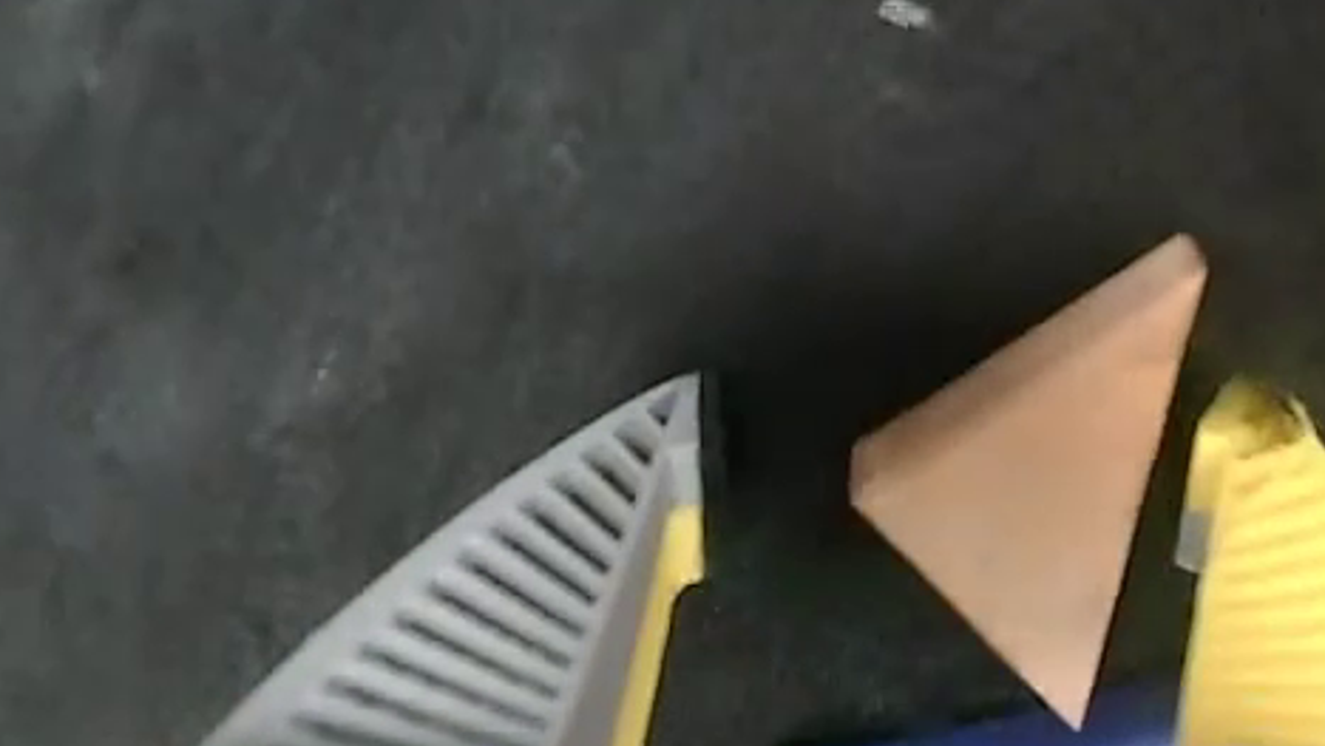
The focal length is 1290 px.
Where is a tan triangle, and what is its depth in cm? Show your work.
Pixel: (1045, 460)
Edges: (899, 416), (1146, 485)
Size in pixels = √((1146 - 899)² + (485 - 416)²) = 256 px
Physical size ≈ 2.2 cm
Depth = focal length · physical size / size in pixels = 1290 · 2.2 / 256 = 11.1 cm
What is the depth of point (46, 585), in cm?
12.0
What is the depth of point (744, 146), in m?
0.105
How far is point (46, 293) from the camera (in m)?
0.109
